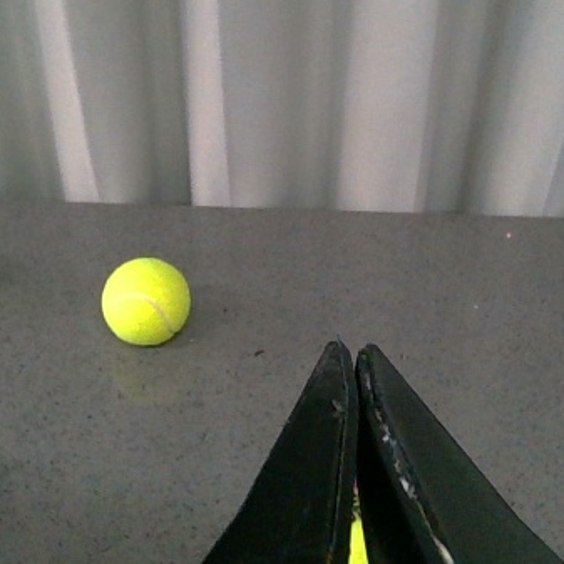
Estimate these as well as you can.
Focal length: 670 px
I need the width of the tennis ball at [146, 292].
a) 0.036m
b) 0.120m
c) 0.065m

c

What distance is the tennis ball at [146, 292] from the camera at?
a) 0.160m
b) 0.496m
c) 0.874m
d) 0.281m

b

